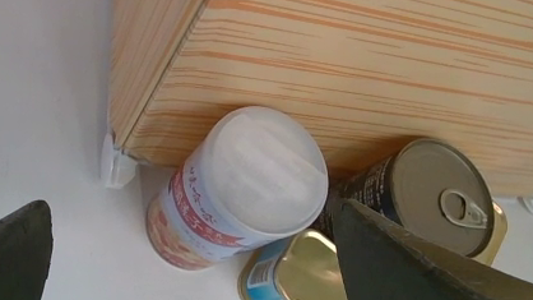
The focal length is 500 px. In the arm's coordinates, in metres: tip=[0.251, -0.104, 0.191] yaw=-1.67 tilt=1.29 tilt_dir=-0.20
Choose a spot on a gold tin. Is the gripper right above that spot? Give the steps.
Gold tin: at (290, 280)
Where the gripper would land: (98, 290)
Offset right in the picture ≈ 0.109 m
Offset up in the picture ≈ 0.004 m
Picture right, in the arm's axes = (cos(yaw), sin(yaw)) = (cos(-1.67), sin(-1.67)) = (-0.099, -0.995)
Picture up, in the arm's axes = (-sin(yaw), cos(yaw)) = (0.995, -0.099)
Move = offset right · picture right + offset up · picture up = 0.109 · (-0.099, -0.995) + 0.004 · (0.995, -0.099) = (-0.007, -0.109) m
Target = tip + move = (0.251, -0.104) + (-0.007, -0.109) = (0.244, -0.213) m
Length of the move = √((-0.007)² + (-0.109)²) = 0.109 m
Lined up (within 0.02 m)? 0.109 ≥ 0.02, so no
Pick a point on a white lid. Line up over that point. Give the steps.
White lid: at (264, 164)
Where the gripper would land: (98, 290)
Offset right in the picture ≈ 0.058 m
Offset up in the picture ≈ 0.046 m
Picture right, in the arm's axes = (cos(yaw), sin(yaw)) = (cos(-1.67), sin(-1.67)) = (-0.099, -0.995)
Picture up, in the arm's axes = (-sin(yaw), cos(yaw)) = (0.995, -0.099)
Move = offset right · picture right + offset up · picture up = 0.058 · (-0.099, -0.995) + 0.046 · (0.995, -0.099) = (0.040, -0.062) m
Target = tip + move = (0.251, -0.104) + (0.040, -0.062) = (0.291, -0.166) m
Length of the move = √(0.040² + (-0.062)²) = 0.074 m
Already lined up (within 0.02 m)? 0.074 ≥ 0.02, so no
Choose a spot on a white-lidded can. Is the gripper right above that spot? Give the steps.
White-lidded can: at (250, 189)
Where the gripper would land: (98, 290)
Offset right in the picture ≈ 0.050 m
Offset up in the picture ≈ 0.033 m
Picture right, in the arm's axes = (cos(yaw), sin(yaw)) = (cos(-1.67), sin(-1.67)) = (-0.099, -0.995)
Picture up, in the arm's axes = (-sin(yaw), cos(yaw)) = (0.995, -0.099)
Move = offset right · picture right + offset up · picture up = 0.050 · (-0.099, -0.995) + 0.033 · (0.995, -0.099) = (0.028, -0.053) m
Target = tip + move = (0.251, -0.104) + (0.028, -0.053) = (0.279, -0.157) m
Length of the move = √(0.028² + (-0.053)²) = 0.060 m
Lined up (within 0.02 m)? 0.060 ≥ 0.02, so no
